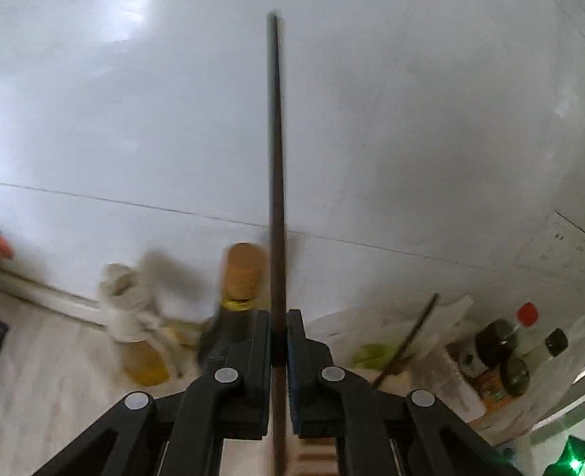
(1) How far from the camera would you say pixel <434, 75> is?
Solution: Around 5.3 in.
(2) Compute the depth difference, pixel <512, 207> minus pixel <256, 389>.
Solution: Depth difference is 4.7 in.
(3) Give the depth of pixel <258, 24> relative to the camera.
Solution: 4.6 in from the camera.
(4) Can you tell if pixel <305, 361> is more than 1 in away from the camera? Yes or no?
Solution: Yes
